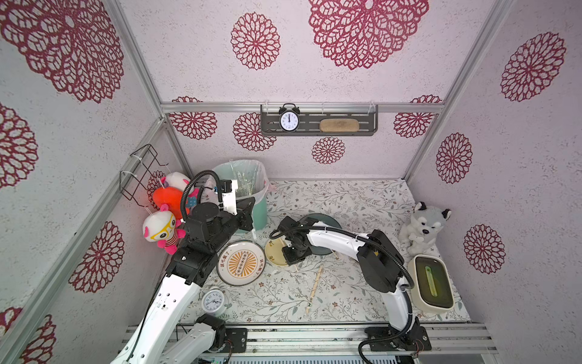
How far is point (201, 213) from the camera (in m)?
0.481
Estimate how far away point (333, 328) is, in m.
0.790
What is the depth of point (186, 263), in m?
0.473
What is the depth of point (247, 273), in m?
0.901
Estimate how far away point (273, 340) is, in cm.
77.0
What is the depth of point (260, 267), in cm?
91.1
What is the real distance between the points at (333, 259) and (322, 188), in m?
0.406
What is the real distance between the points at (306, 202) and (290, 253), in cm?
38.2
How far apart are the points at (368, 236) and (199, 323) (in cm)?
53.3
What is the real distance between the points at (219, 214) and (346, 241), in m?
0.318
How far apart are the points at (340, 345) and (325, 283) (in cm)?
20.8
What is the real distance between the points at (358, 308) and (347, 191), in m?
0.581
